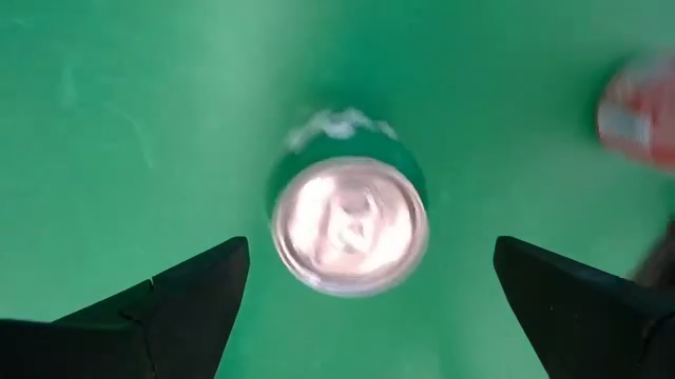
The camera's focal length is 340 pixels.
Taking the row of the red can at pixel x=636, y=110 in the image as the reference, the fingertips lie below it.
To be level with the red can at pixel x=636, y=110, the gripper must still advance 11.2 centimetres.
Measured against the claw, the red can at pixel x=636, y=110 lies right.
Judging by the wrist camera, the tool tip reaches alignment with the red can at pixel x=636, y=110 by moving up.
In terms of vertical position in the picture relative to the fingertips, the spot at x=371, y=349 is further down.
